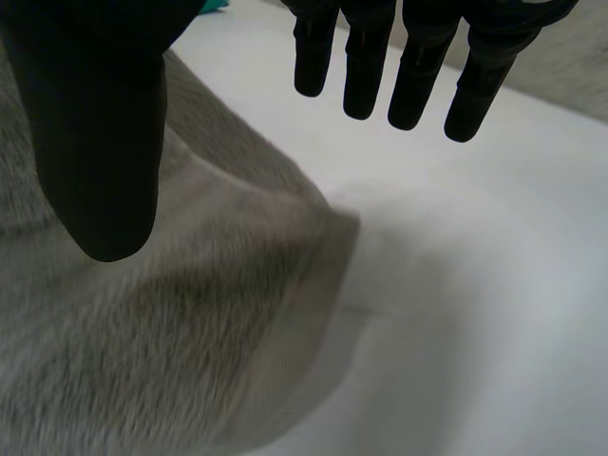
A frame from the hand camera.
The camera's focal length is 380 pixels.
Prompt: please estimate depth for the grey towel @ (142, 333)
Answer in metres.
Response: Close to 0.150 m.

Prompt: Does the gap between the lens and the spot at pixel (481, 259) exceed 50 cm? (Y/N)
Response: N.

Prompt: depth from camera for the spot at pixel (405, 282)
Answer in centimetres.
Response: The spot at pixel (405, 282) sits about 19.6 cm away.

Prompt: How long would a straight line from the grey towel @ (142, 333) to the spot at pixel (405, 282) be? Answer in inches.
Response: approx 5.0 in

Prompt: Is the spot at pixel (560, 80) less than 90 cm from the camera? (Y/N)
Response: Y.

